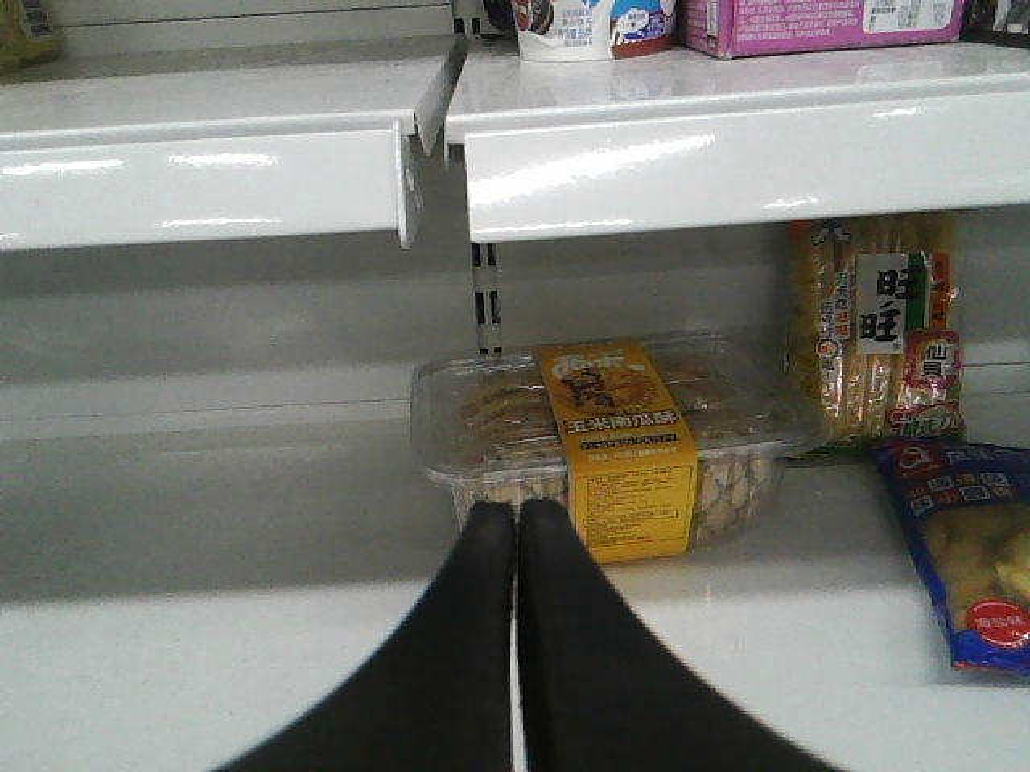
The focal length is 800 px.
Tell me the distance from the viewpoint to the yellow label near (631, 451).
Roughly 43.6cm.
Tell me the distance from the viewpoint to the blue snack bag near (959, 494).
Roughly 47.5cm.
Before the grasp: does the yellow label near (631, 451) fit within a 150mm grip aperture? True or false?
true
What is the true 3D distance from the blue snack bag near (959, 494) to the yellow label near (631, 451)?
About 20.5cm apart.
